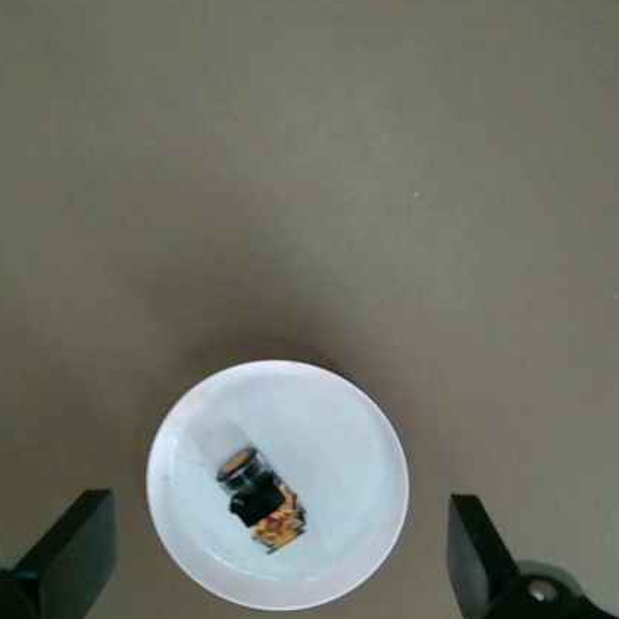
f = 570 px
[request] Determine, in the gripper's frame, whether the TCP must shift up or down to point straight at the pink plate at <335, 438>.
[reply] down
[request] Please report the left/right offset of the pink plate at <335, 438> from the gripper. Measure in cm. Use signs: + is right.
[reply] +2.2
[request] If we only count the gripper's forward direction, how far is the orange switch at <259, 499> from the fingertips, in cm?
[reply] 21.7
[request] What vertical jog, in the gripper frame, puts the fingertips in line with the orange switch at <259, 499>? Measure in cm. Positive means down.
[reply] +10.3
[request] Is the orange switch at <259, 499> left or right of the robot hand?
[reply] left
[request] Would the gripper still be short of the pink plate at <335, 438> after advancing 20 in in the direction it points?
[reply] No
